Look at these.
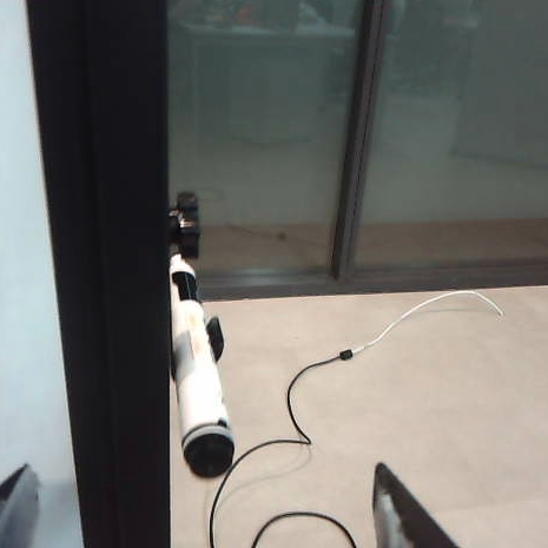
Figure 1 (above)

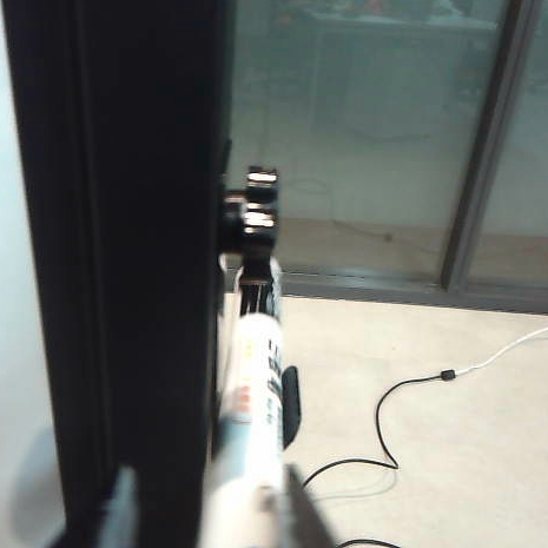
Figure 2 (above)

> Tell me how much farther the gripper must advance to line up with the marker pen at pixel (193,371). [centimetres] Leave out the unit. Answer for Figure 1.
7.5
